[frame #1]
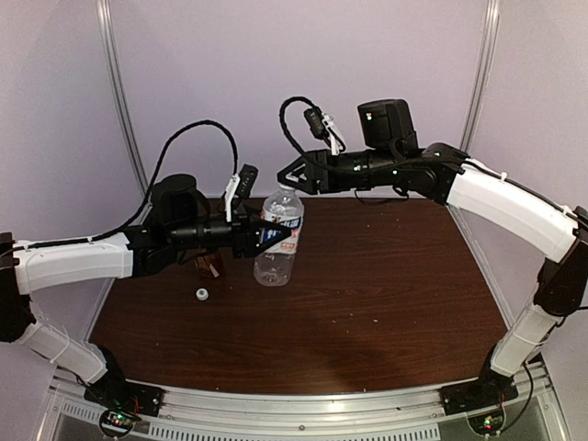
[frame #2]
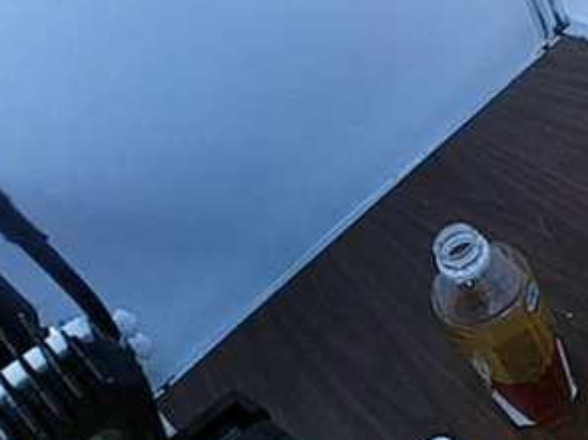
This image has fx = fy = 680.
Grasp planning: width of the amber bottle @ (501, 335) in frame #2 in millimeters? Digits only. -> 62
